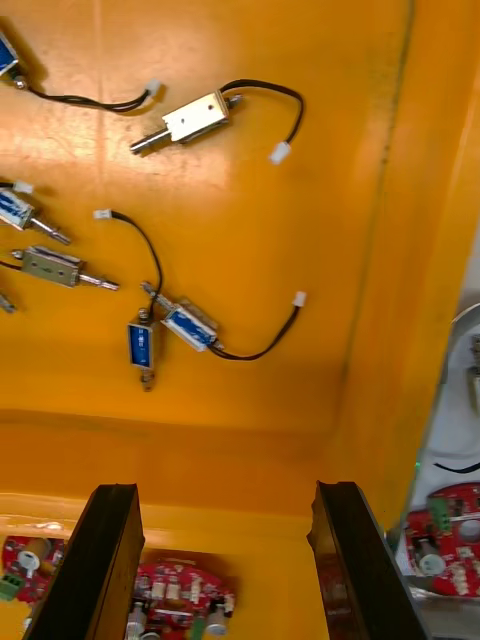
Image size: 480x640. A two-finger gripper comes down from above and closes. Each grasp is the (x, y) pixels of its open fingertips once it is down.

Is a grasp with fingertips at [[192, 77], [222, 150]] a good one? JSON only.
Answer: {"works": true}

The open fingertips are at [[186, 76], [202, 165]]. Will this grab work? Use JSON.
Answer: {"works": true}

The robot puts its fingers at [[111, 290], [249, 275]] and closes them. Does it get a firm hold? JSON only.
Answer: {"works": false, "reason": "slips"}

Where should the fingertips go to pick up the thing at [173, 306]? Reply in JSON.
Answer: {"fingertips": [[106, 333], [240, 324]]}

